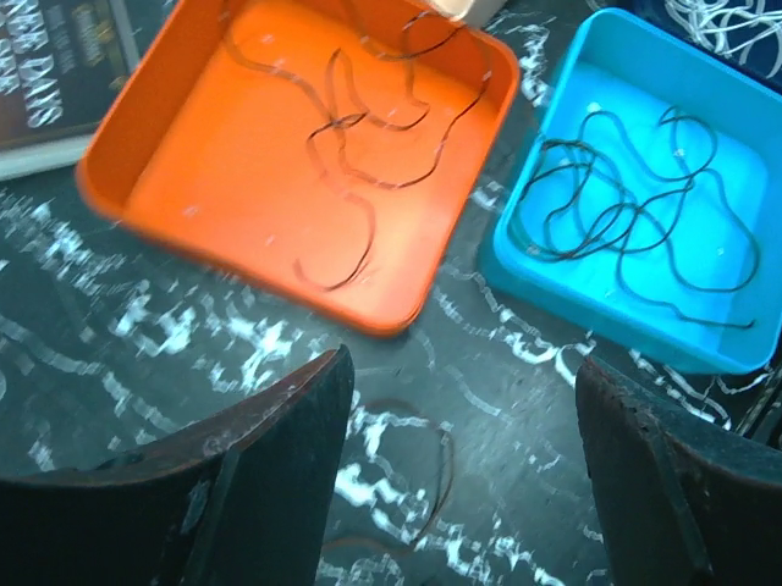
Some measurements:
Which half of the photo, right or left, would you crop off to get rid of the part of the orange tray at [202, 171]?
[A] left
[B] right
A
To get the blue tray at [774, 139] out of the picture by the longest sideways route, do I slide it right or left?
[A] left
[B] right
A
